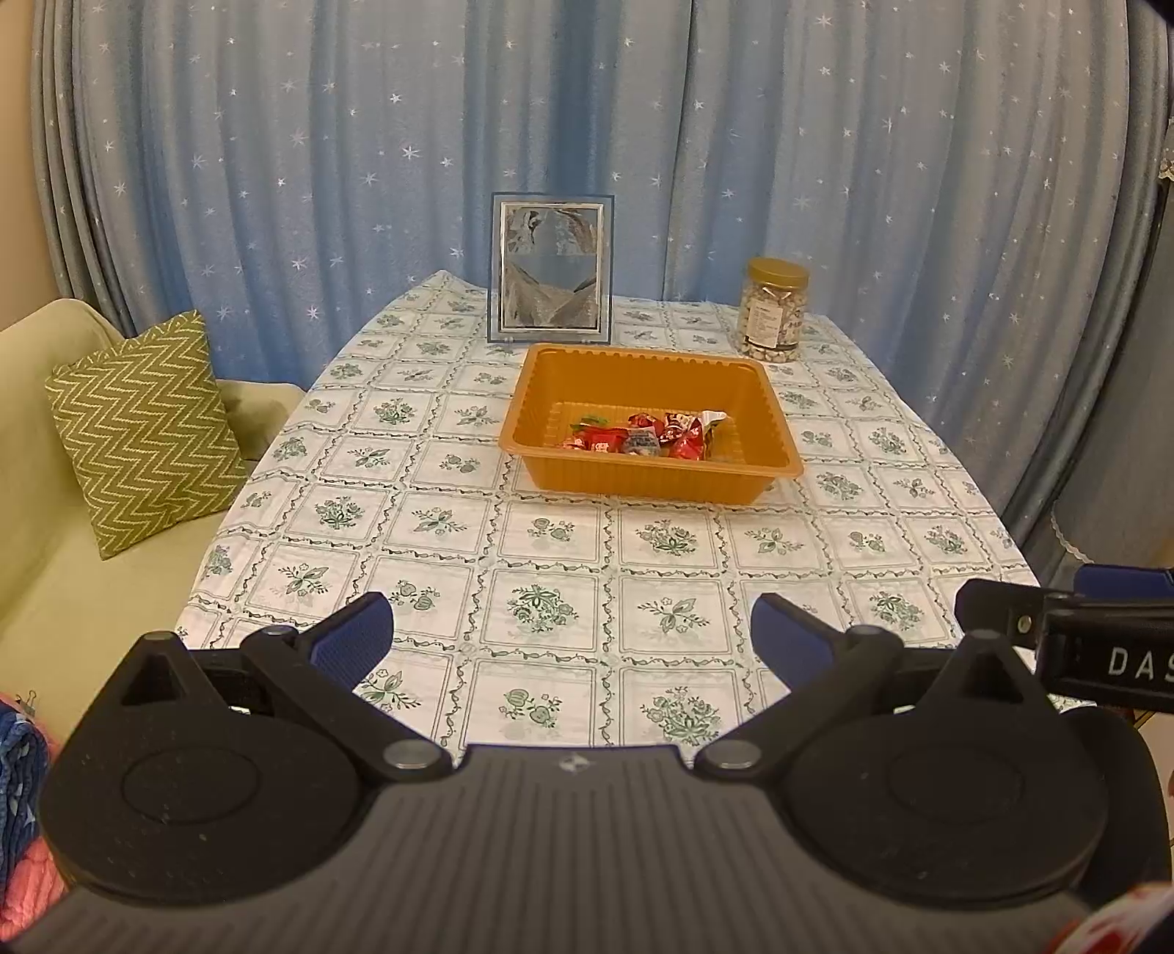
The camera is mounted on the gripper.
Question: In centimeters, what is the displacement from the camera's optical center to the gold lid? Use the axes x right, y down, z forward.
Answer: (29.8, -27.6, 72.0)

